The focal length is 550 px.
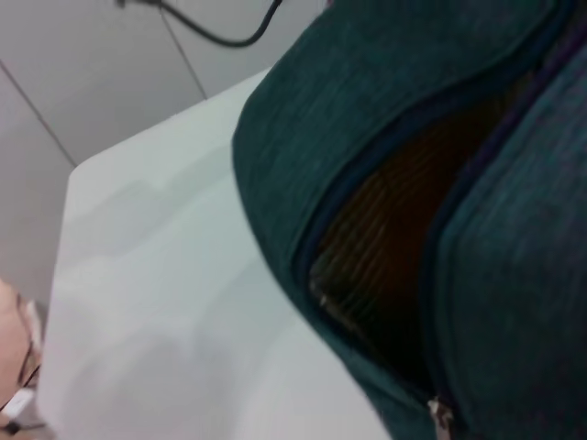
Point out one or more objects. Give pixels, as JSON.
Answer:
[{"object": "black cable", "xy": [236, 43]}, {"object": "open bag", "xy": [394, 258]}]

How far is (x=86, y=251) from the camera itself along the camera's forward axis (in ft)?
1.611

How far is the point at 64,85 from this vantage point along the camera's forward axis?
1414 mm

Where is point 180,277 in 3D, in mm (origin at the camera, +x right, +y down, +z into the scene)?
(-89, 42, 415)

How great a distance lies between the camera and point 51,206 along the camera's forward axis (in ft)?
5.048

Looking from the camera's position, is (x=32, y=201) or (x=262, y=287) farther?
(x=32, y=201)

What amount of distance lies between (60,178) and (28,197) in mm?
98

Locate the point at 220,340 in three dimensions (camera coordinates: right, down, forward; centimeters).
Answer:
(-4.9, 7.4, 34.7)

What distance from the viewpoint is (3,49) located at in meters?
1.349

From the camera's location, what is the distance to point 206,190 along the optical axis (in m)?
0.503

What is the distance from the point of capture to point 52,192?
1.522m

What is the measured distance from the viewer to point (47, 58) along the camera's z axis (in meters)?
1.377

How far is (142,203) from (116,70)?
3.385 ft

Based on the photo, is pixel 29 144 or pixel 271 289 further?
pixel 29 144

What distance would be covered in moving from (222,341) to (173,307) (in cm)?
6.1

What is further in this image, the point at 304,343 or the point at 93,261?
the point at 93,261

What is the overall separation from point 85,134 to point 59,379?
1.218 m

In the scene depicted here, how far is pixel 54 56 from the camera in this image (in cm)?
138.0
